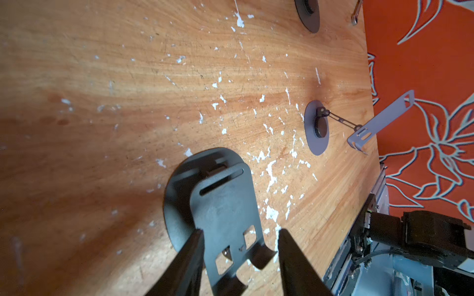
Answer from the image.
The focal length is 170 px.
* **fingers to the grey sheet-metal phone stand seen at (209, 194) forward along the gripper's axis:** 2.6 centimeters
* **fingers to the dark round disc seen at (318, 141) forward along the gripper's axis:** 18.2 centimeters
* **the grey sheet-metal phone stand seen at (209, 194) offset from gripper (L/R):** Left: 2.1 centimeters
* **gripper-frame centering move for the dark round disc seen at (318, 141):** Right: 12.9 centimeters / down: 3.2 centimeters
